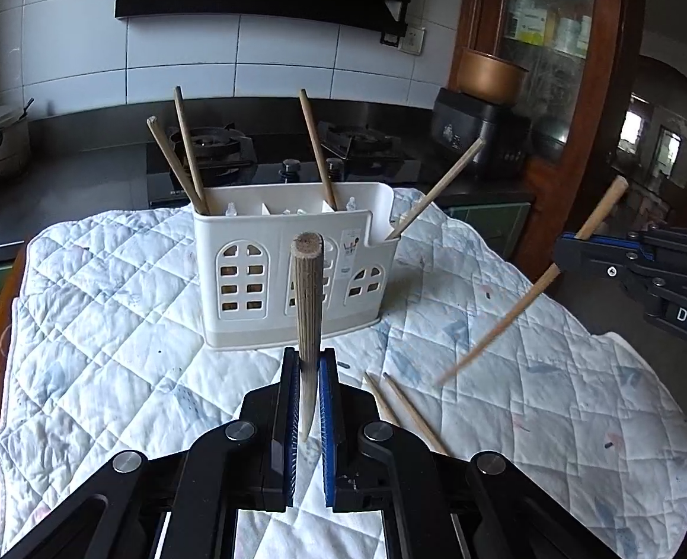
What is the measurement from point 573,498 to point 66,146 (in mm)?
1274

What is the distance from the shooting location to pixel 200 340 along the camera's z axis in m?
0.345

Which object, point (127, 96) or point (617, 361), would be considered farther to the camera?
point (127, 96)

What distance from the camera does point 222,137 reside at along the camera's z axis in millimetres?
834

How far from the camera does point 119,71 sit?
2.500 feet

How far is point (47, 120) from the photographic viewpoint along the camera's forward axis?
696 mm

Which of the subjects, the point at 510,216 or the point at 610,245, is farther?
the point at 510,216

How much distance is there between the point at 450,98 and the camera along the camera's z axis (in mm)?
1016

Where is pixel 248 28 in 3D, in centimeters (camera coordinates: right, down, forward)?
(-26.5, -74.0, 86.7)

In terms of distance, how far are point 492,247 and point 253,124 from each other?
0.849 m

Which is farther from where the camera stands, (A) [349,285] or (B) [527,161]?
(B) [527,161]

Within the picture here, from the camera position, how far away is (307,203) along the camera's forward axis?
353mm

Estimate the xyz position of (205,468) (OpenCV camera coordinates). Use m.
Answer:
(-0.025, 0.037, 0.060)

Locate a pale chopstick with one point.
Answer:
(517, 311)

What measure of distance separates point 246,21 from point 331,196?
0.885 m

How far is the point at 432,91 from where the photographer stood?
1.294 meters

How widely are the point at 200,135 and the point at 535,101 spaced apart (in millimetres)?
1122

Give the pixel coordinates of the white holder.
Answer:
[280,263]

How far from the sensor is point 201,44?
32.92 inches

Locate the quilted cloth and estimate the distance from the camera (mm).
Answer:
(99, 333), 321 mm
